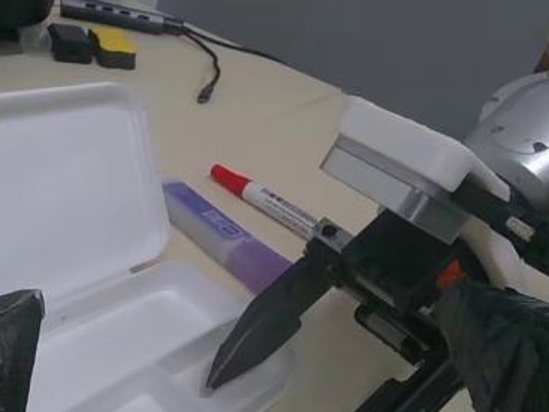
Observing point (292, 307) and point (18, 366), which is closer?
point (18, 366)

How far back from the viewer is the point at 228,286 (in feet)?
1.025

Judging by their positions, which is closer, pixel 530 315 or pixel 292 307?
pixel 530 315

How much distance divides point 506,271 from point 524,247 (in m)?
0.030

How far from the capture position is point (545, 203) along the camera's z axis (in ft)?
0.782

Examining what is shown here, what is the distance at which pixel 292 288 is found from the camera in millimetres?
252

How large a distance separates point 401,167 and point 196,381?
4.78 inches

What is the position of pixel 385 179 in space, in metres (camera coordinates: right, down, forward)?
(0.034, -0.008, 0.193)

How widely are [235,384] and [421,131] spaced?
0.423 ft

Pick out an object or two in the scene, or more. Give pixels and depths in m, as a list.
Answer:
- purple marker (226, 234): 0.341 m

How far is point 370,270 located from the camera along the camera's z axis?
22.9 cm

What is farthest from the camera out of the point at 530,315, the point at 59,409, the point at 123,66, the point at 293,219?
the point at 123,66

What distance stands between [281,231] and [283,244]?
18 millimetres

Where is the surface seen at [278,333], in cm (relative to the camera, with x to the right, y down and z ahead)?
(0.2, 5.5, 25.3)

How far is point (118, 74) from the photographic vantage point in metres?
0.561

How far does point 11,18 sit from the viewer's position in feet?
1.639

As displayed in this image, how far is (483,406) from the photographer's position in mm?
90

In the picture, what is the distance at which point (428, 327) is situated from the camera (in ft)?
0.723
